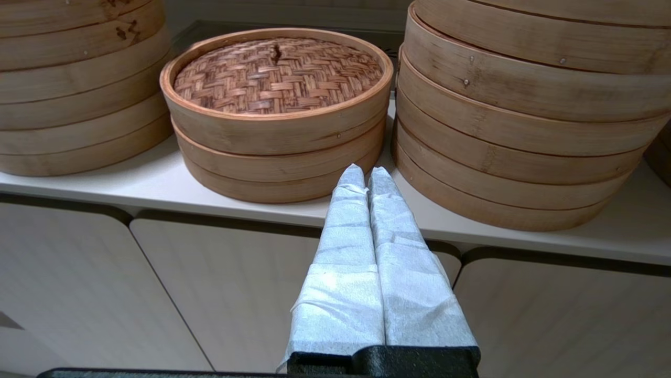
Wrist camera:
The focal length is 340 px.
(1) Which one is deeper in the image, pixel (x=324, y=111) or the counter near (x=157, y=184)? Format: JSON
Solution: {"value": "counter near (x=157, y=184)"}
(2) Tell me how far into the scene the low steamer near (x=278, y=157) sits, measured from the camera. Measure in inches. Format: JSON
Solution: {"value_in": 13.5}
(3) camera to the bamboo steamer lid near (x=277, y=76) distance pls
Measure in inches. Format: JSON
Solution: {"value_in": 14.6}
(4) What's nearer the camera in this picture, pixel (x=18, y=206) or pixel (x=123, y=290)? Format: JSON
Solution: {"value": "pixel (x=18, y=206)"}
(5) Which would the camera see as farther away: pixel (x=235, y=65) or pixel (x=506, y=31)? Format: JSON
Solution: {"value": "pixel (x=235, y=65)"}
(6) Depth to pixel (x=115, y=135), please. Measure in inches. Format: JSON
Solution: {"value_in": 16.4}
